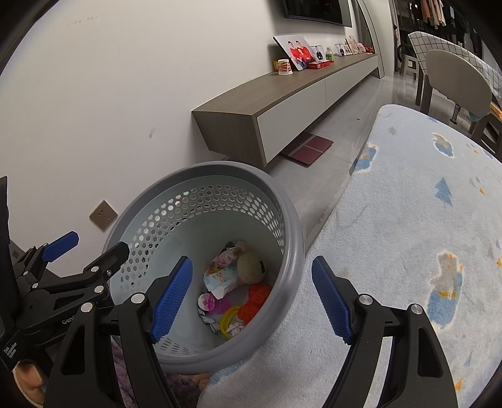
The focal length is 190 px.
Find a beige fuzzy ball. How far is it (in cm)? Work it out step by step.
Position in the image: (250, 265)
Edge pixels: (247, 252), (254, 283)
Size in the image = √((254 − 247)² + (283 − 252)²) = 32 px
Real size ≈ 6.2 cm
Depth = focal length × real size ÷ size in the image = 190 × 6.2 ÷ 32 = 36.8 cm
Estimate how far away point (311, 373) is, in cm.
10.6
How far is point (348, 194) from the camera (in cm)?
20.0
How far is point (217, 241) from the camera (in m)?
0.366
